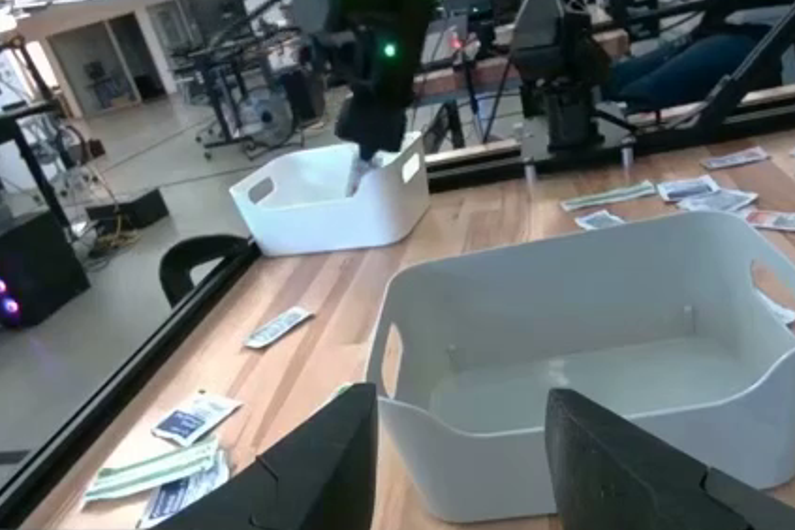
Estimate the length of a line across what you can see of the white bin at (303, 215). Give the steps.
Real size ≈ 20.8 cm
Opposite edges: (241, 212), (427, 185)
Apparent size = √((427 - 241)² + (212 - 185)²) = 188 px
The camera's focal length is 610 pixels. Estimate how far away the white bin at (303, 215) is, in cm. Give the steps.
Distance = focal length × real size / apparent size = 610 × 20.8 / 188 = 67.5 cm
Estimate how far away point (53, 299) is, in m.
3.133
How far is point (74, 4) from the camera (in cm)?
391.2
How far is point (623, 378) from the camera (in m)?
0.357
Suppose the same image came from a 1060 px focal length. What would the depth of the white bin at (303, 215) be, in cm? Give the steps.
Distance = focal length × real size / apparent size = 1060 × 20.8 / 188 = 117.3 cm
